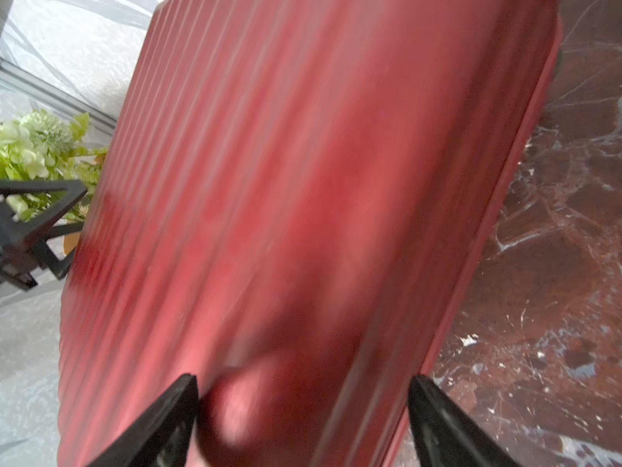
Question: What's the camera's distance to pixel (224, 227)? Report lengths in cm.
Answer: 11.5 cm

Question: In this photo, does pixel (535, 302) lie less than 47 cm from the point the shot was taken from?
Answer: yep

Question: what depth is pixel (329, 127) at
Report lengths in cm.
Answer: 9.0 cm

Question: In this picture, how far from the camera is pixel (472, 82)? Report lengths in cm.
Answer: 8.7 cm

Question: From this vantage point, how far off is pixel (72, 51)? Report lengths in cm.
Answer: 48.2 cm

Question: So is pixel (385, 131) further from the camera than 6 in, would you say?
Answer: nope

